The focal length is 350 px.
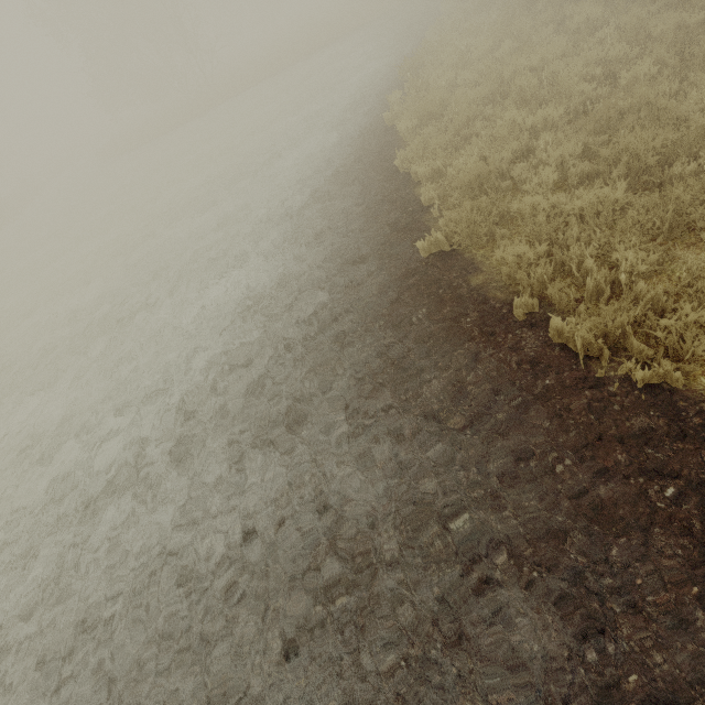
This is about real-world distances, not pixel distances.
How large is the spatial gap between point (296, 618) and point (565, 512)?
2524 mm

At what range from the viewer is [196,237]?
10.8 m

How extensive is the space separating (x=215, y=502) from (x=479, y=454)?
320cm

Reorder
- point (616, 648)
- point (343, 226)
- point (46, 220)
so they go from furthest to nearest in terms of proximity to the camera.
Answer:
point (46, 220), point (343, 226), point (616, 648)

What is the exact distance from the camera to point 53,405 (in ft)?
25.1

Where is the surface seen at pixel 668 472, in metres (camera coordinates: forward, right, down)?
(2.77, 2.48, 0.94)

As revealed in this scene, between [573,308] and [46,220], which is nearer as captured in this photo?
[573,308]

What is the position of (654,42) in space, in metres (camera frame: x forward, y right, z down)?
(6.30, 5.40, -5.54)

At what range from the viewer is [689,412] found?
9.70 ft

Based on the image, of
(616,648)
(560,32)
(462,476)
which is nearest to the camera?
(616,648)

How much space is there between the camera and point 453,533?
3.11 meters

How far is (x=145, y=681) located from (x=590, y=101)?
1022 centimetres

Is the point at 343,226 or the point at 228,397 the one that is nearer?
the point at 228,397

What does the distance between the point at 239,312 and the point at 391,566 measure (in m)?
5.33

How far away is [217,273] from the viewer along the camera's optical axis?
27.8 feet

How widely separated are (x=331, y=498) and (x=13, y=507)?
599cm

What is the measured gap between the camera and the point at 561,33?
27.5 feet

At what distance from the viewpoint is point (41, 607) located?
4.43 m

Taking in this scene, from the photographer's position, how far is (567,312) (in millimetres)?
3988

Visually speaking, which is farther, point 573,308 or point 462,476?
point 573,308

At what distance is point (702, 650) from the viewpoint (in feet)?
7.16
